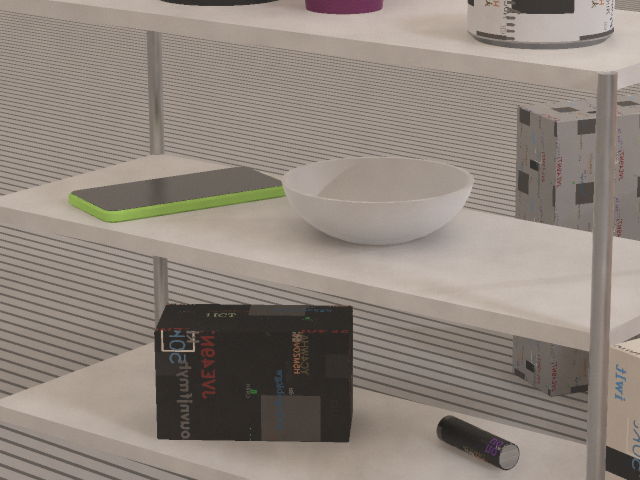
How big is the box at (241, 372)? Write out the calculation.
Real span ≈ 13.2 cm
Edge pixels: (155, 372), (352, 372)
Span in pixels = 352 - 155 = 197 px
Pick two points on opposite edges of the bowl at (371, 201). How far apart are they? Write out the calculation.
Real span ≈ 11.2 cm
Edge pixels: (289, 201), (466, 201)
Span in pixels = 466 - 289 = 177 px
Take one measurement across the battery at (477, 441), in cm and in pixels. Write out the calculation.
Real span ≈ 1.7 cm
Edge pixels: (472, 454), (483, 430)
Span in pixels = √((483 - 472)² + (454 - 430)²) = 26 px
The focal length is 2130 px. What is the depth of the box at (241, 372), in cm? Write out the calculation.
Depth = focal length · real span / span in pixels = 2130 · 13.2 / 197 = 142.7 cm
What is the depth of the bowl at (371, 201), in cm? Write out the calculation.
Depth = focal length · real span / span in pixels = 2130 · 11.2 / 177 = 134.8 cm
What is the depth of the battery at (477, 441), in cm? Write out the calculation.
Depth = focal length · real span / span in pixels = 2130 · 1.7 / 26 = 139.3 cm
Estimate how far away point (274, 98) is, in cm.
257.5
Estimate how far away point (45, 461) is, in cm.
142.7
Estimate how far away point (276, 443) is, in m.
1.43
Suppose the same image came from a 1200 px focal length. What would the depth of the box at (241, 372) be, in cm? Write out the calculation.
Depth = focal length · real span / span in pixels = 1200 · 13.2 / 197 = 80.4 cm
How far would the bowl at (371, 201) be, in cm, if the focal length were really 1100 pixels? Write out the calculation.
Depth = focal length · real span / span in pixels = 1100 · 11.2 / 177 = 69.6 cm
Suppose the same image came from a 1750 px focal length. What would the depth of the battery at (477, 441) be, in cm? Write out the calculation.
Depth = focal length · real span / span in pixels = 1750 · 1.7 / 26 = 114.4 cm
